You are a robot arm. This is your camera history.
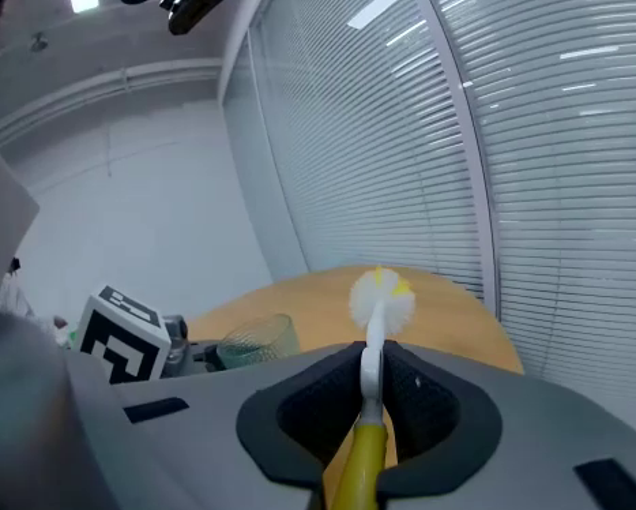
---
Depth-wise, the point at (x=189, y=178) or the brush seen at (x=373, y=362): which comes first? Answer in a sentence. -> Between the point at (x=189, y=178) and the brush seen at (x=373, y=362), the one that comes first in depth is the brush seen at (x=373, y=362).
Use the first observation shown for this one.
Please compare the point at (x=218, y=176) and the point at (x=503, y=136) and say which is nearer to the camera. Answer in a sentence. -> Out of the point at (x=218, y=176) and the point at (x=503, y=136), closest to the camera is the point at (x=503, y=136).
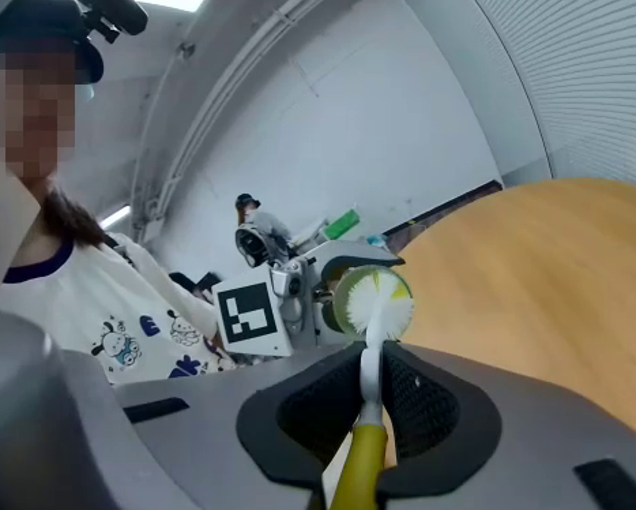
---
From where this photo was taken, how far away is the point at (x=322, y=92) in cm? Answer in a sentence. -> The point at (x=322, y=92) lies at roughly 179.8 cm from the camera.
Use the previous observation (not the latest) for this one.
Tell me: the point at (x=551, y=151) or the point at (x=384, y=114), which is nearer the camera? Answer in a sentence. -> Comparing the point at (x=551, y=151) with the point at (x=384, y=114), the nearer to the camera is the point at (x=551, y=151).
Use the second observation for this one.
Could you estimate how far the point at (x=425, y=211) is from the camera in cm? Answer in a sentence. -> The point at (x=425, y=211) is at a depth of 205.2 cm.
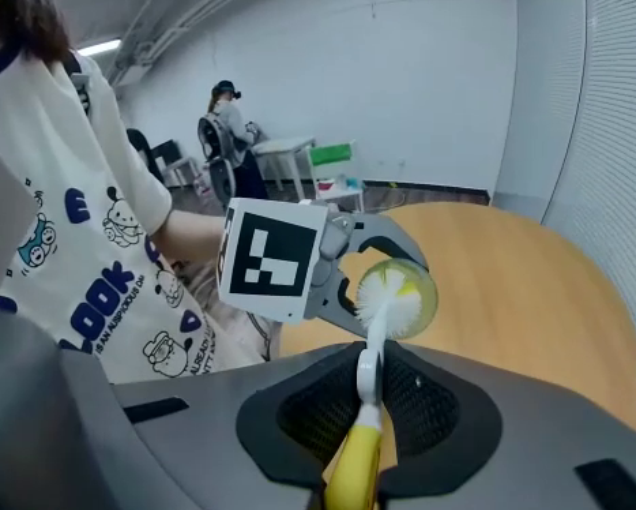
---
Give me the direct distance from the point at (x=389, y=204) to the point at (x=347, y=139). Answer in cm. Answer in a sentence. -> As the crow flies, the point at (x=389, y=204) to the point at (x=347, y=139) is 86.6 cm.
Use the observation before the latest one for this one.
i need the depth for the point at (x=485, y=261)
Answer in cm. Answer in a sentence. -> The distance from the camera to the point at (x=485, y=261) is 40.1 cm.
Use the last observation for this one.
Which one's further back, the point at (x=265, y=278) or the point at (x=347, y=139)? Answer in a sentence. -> Looking at the point at (x=265, y=278) and the point at (x=347, y=139), the one further back is the point at (x=347, y=139).
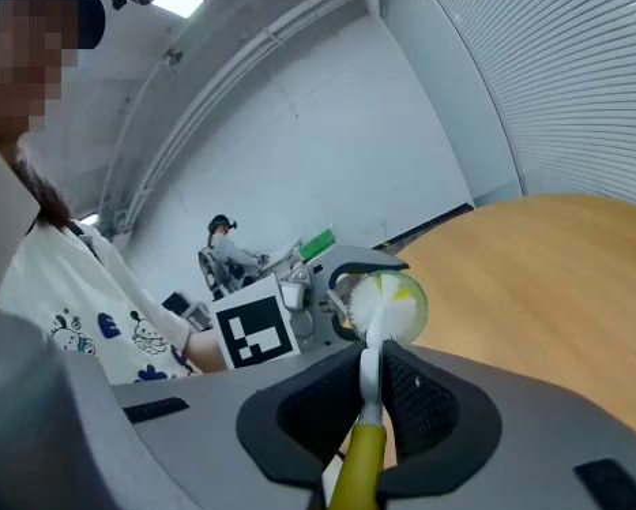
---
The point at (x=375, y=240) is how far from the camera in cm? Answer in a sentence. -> By my estimate, the point at (x=375, y=240) is 234.4 cm from the camera.
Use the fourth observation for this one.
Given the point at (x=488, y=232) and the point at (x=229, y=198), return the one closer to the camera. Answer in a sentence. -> Checking the point at (x=488, y=232) against the point at (x=229, y=198), the one with less depth is the point at (x=488, y=232).
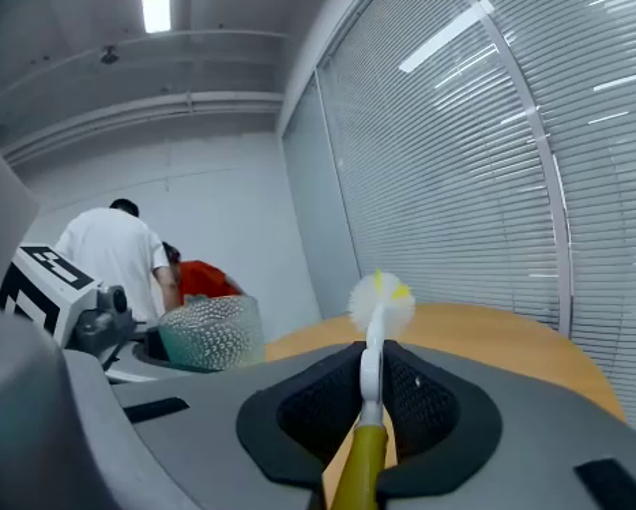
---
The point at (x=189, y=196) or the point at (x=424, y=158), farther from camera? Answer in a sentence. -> Of the point at (x=189, y=196) and the point at (x=424, y=158), the one with the larger depth is the point at (x=189, y=196).
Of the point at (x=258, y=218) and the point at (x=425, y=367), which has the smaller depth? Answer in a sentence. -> Of the point at (x=258, y=218) and the point at (x=425, y=367), the shallower in depth is the point at (x=425, y=367).
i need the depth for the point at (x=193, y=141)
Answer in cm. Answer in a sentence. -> The distance from the camera to the point at (x=193, y=141) comes out to 196.6 cm.
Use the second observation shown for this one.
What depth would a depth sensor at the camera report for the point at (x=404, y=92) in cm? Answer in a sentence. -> Along the camera's viewing axis, the point at (x=404, y=92) is 146.5 cm out.
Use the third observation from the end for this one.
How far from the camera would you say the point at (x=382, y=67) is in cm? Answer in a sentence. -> In camera coordinates, the point at (x=382, y=67) has a depth of 140.1 cm.
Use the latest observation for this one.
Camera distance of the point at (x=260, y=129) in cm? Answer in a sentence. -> The point at (x=260, y=129) has a depth from the camera of 218.2 cm.
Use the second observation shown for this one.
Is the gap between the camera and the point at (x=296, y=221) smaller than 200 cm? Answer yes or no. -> No
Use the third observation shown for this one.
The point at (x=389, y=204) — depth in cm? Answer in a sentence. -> From where the picture was taken, the point at (x=389, y=204) is about 196.0 cm away.
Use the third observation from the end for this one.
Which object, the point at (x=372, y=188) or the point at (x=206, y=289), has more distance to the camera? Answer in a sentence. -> Of the pair the point at (x=372, y=188) and the point at (x=206, y=289), the one farther out is the point at (x=372, y=188).
